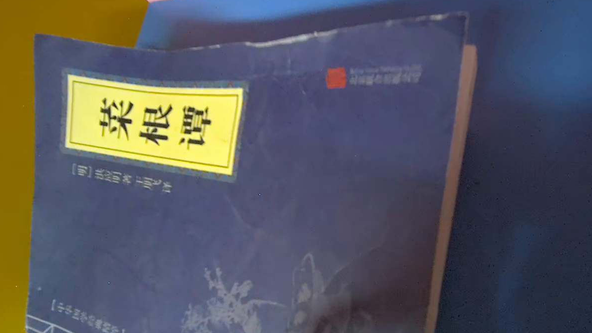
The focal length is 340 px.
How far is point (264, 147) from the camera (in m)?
0.136
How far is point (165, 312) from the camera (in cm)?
14.6
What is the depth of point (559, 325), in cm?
10.8
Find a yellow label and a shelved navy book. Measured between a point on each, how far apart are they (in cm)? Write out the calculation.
Yellow label: at (150, 124), depth ≈ 15.8 cm
Shelved navy book: at (246, 176), depth ≈ 13.8 cm
Offset in the image plane ≈ 5.7 cm
Depth offset = 15.8 - 13.8 = 2.0 cm
Distance = √(offset in the image plane² + depth offset²) = √(5.7² + 2.0²) = 6.0 cm
